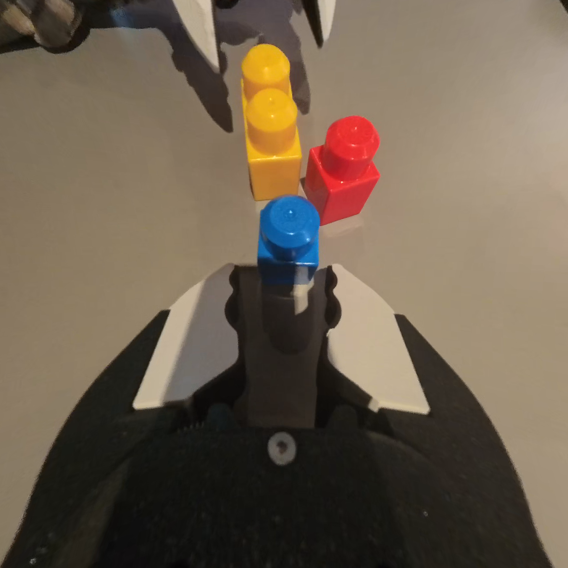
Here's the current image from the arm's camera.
[INFO] lens-to-surface at (55, 227) distance: 16.3 cm
[INFO] depth of the blue block @ (287, 243): 10.1 cm
[INFO] shallower of the surface at (546, 296) and the surface at (393, 469): the surface at (393, 469)
